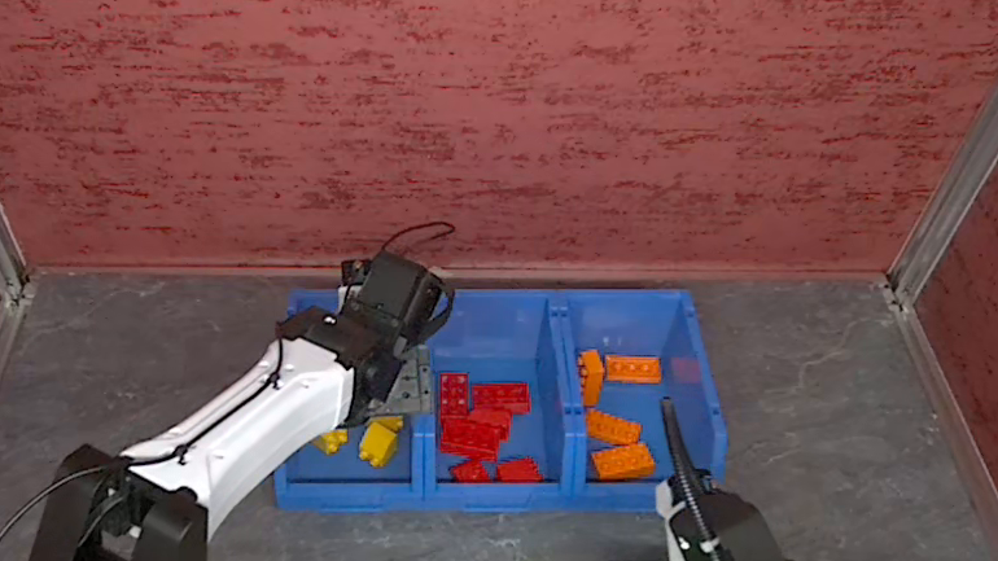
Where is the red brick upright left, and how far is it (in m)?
(500, 399), 1.092 m
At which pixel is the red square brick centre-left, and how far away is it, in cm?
(475, 424), 106.4 cm
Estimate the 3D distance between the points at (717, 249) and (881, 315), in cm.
22.2
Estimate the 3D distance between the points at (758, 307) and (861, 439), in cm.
21.5
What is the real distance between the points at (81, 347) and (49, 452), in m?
0.159
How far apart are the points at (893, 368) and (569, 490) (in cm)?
48.2
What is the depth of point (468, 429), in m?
1.058
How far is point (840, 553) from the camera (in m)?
0.990
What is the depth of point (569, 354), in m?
1.014
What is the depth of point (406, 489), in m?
0.962
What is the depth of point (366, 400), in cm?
71.3
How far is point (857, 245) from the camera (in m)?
1.235
